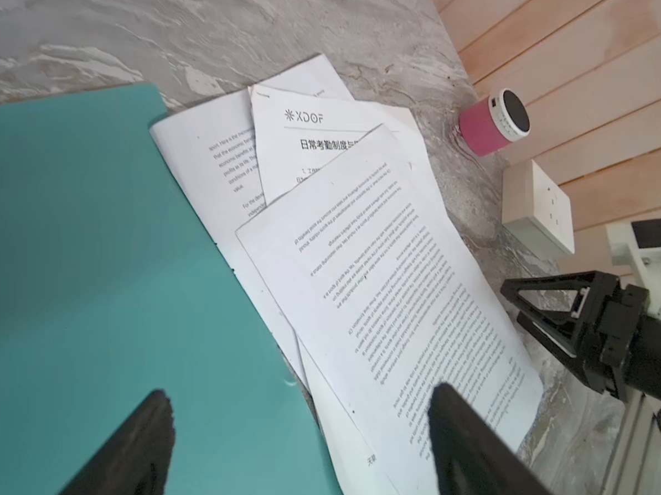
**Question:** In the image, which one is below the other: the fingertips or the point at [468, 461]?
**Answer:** the point at [468, 461]

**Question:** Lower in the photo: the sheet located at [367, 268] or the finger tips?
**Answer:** the finger tips

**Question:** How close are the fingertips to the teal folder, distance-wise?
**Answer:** 16.6 centimetres

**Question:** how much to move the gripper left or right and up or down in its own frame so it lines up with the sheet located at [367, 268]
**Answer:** 6.1 centimetres right, then 10.6 centimetres down

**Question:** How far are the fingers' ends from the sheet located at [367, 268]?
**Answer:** 23.0 centimetres

